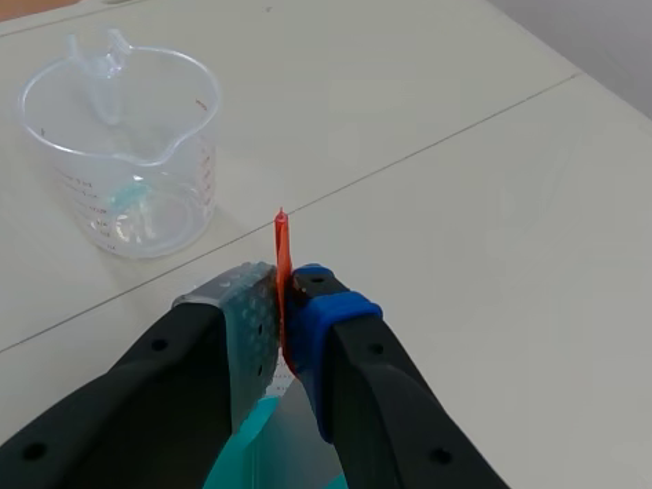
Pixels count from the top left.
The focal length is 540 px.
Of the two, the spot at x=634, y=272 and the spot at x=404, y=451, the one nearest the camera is the spot at x=404, y=451.
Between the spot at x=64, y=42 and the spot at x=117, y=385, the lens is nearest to the spot at x=117, y=385.
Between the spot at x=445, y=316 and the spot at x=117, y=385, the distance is 10.5in.
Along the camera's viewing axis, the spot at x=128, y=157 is 9.5in out.
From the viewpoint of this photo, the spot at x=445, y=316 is 12.7in away.
